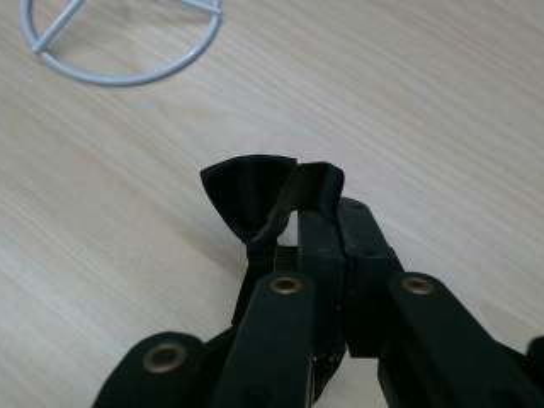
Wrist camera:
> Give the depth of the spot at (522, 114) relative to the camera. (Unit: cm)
25.6
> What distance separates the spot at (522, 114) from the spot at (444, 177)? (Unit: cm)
8.5
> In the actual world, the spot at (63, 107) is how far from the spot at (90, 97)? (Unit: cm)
1.8
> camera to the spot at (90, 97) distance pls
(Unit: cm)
24.8
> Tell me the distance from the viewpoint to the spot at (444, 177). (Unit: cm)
24.0
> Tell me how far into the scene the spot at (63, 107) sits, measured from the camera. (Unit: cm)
24.5
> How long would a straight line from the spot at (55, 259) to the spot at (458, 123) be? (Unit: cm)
27.1
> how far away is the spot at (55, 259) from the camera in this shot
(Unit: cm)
21.6
